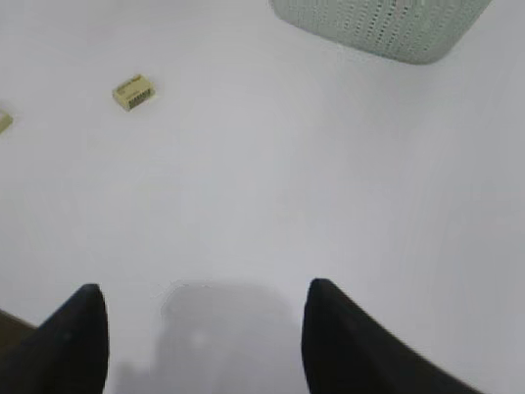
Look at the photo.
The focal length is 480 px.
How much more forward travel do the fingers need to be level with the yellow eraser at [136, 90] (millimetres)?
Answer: 332 mm
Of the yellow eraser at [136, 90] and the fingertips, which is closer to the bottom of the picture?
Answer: The fingertips
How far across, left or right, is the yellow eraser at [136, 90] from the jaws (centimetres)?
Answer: Left 5.7 cm
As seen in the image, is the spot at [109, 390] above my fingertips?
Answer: No
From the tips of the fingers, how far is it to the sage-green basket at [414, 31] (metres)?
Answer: 0.410 m
